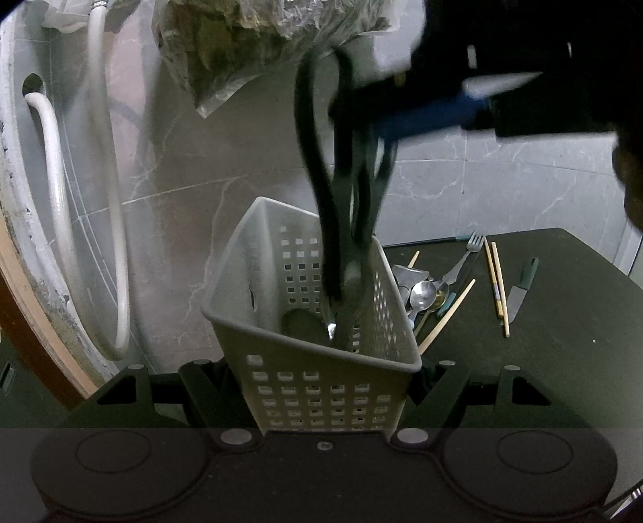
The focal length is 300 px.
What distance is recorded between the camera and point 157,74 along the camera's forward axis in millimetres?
270

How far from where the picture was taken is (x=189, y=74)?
0.617 feet

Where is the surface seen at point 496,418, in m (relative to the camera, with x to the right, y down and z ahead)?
(0.043, 0.036, 0.061)

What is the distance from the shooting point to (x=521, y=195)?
462 mm

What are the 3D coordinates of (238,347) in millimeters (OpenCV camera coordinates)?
(-30, 25, 100)

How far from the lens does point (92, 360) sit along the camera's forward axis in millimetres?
349

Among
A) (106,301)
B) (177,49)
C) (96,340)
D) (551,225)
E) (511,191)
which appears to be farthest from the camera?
(551,225)

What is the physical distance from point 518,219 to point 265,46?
1.715ft

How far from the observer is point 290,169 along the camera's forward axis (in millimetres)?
379

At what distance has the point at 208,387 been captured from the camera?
82mm

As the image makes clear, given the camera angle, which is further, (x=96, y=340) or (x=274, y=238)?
(x=96, y=340)

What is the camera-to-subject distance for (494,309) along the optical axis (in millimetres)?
328

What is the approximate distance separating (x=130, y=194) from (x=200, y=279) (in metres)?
0.170

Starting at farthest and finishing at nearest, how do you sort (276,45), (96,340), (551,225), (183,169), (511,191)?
1. (551,225)
2. (511,191)
3. (183,169)
4. (96,340)
5. (276,45)

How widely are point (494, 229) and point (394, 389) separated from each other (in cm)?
49.7

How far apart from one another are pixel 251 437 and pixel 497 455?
52 millimetres

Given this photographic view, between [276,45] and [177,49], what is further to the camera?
[276,45]

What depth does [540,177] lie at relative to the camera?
1.469ft

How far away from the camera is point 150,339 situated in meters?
0.482

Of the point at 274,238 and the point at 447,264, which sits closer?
the point at 274,238

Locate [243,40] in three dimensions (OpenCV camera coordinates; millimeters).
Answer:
(-63, -181, 174)

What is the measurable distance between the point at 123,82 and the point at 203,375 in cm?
39.4

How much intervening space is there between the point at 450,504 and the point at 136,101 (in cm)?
44.3
